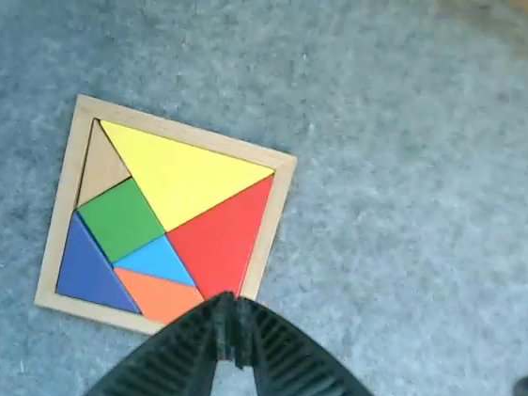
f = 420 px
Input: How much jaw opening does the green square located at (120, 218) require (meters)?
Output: roughly 0.035 m
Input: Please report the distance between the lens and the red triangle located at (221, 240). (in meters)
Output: roughly 0.235 m
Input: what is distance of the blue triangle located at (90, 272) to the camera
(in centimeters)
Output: roughly 23.6 cm
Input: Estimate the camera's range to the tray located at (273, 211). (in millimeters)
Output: roughly 234 mm
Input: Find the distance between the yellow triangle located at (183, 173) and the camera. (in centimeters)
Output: roughly 22.8 cm
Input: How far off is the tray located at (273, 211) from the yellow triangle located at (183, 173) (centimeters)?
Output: roughly 5.3 cm
